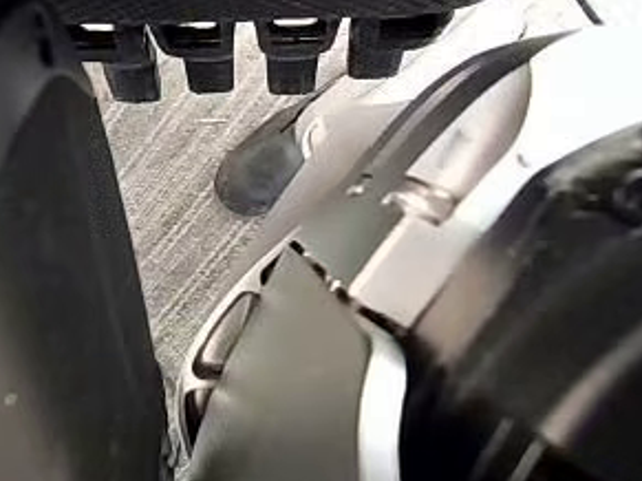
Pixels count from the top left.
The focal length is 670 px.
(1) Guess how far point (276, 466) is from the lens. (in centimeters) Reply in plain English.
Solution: It's 7.5 cm away.
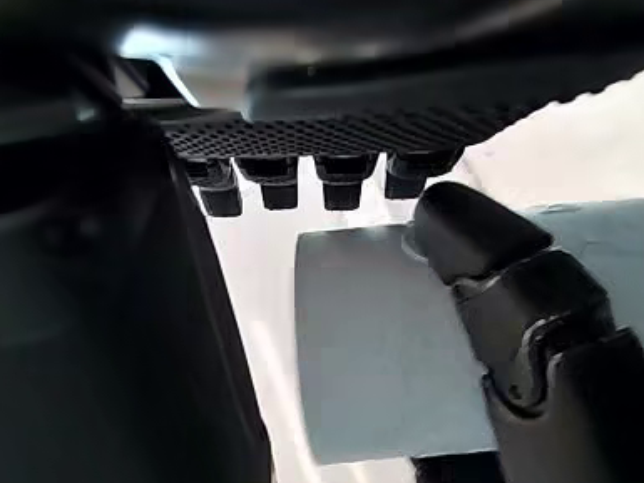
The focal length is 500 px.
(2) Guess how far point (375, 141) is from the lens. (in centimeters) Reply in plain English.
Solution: It's 8.3 cm away.
